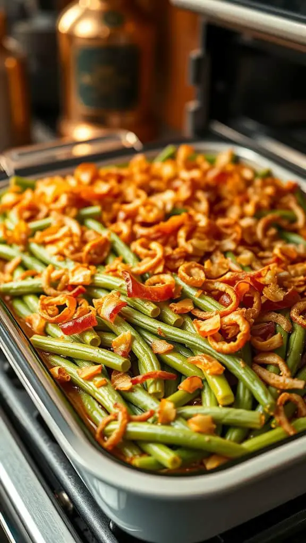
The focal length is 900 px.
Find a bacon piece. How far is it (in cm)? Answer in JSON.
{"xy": [153, 376], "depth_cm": 51.5}
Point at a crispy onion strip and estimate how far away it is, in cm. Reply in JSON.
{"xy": [278, 379], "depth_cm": 51.1}
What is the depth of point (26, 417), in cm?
61.1
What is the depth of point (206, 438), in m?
0.476
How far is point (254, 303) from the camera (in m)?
0.548
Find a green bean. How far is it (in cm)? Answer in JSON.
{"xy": [207, 349], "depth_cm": 52.5}
